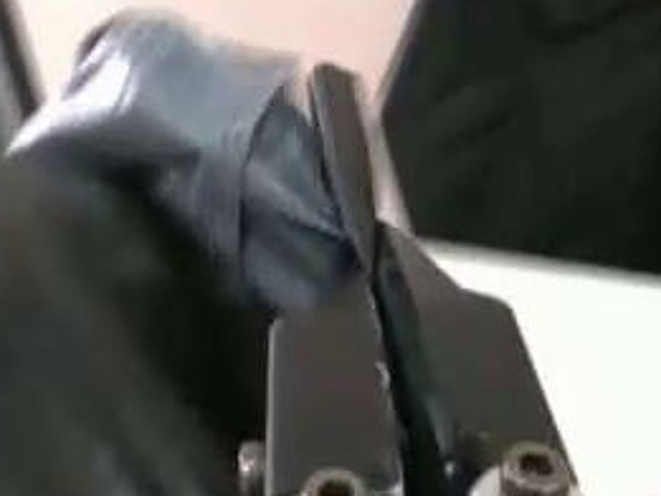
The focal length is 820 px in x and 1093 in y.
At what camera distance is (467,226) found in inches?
18.58

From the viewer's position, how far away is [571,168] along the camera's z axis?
0.455 m

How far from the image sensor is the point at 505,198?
46.7 centimetres

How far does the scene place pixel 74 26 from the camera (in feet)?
2.533

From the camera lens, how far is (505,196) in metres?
0.467

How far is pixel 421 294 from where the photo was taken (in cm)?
12.9

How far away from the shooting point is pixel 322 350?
119 mm
